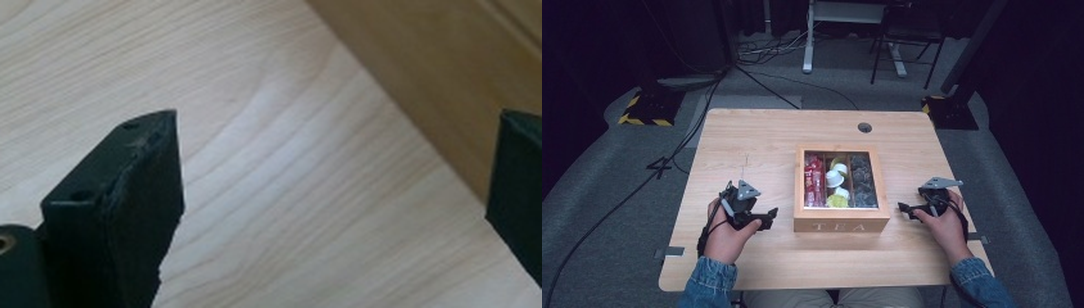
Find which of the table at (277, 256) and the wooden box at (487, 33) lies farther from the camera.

The table

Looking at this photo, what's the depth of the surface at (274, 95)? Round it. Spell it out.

Twenty-one centimetres

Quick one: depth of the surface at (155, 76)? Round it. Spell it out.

Twenty-one centimetres

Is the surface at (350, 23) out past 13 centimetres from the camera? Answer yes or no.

Yes

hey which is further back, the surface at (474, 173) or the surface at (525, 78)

The surface at (474, 173)

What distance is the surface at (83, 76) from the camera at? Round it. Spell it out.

Twenty-one centimetres

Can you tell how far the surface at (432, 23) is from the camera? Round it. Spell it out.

Sixteen centimetres

